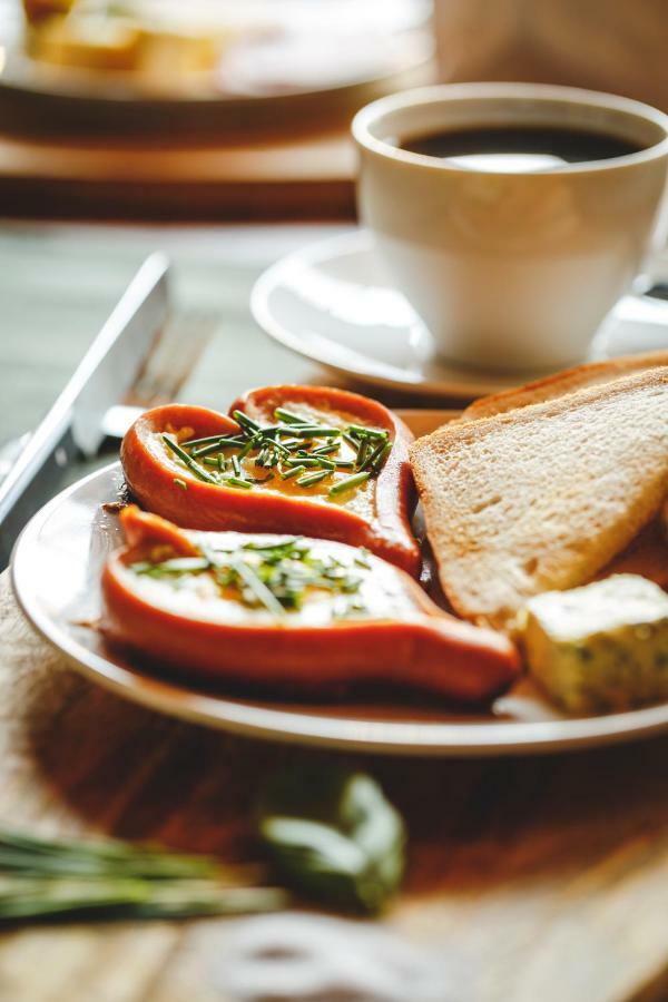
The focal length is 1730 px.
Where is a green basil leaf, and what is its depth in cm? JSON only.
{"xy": [334, 836], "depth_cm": 38.8}
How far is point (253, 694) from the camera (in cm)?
42.2
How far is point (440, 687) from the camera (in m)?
0.422
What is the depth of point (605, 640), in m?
0.418
